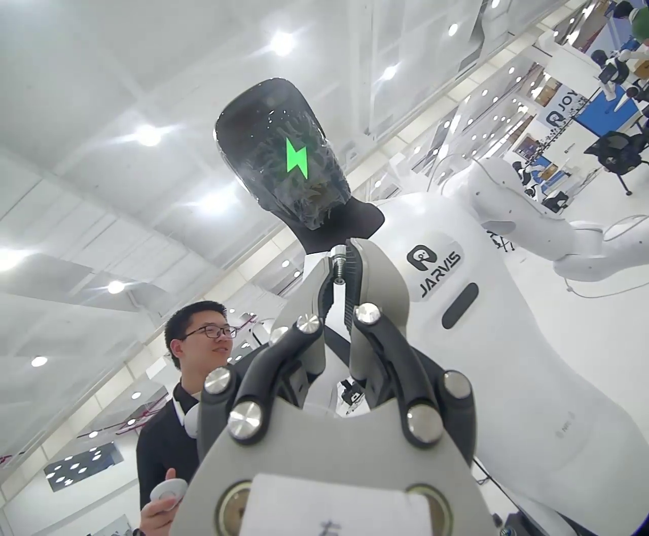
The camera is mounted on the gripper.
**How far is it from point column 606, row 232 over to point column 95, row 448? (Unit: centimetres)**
750.4 centimetres

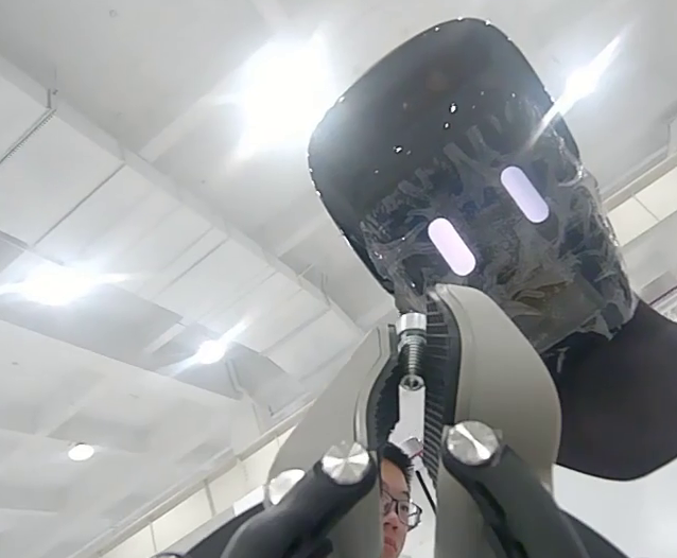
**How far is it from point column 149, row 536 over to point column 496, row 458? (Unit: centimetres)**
599.9 centimetres

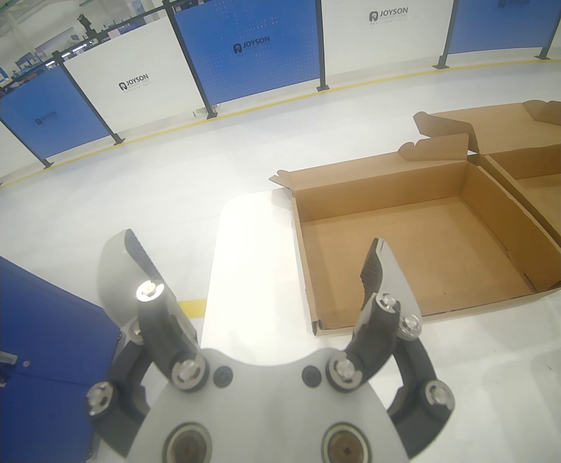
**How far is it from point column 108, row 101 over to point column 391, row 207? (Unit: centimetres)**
363.6 centimetres

